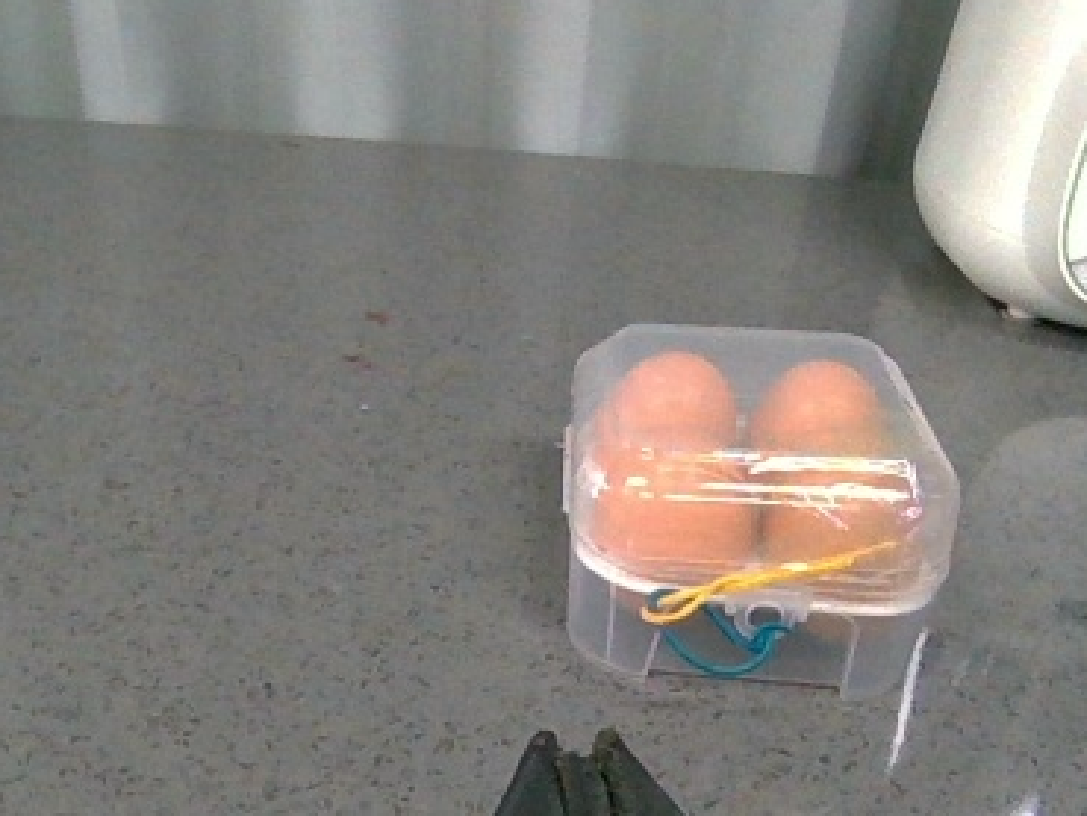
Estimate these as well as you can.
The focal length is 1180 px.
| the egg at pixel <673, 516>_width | 4.2 centimeters |
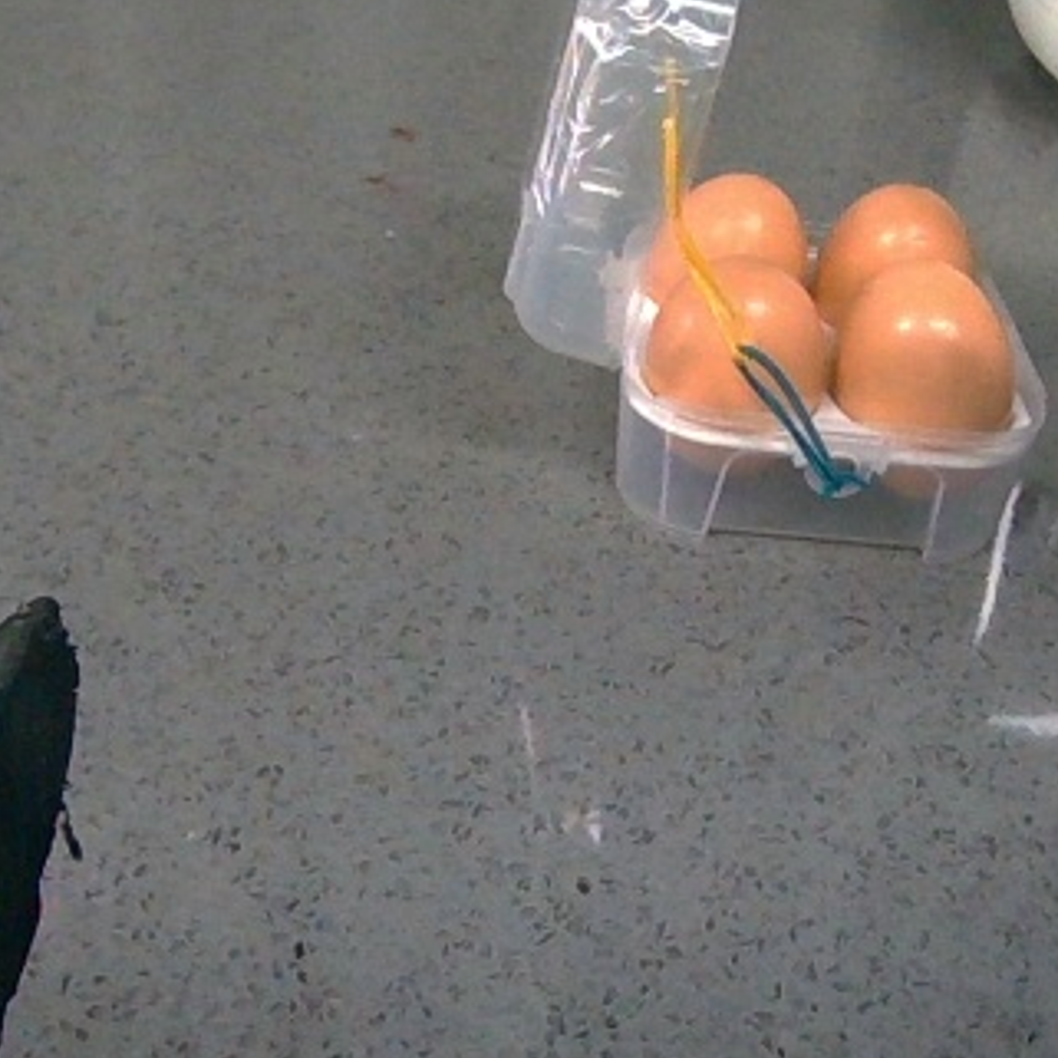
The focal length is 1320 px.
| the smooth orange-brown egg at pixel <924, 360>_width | 3.8 centimeters |
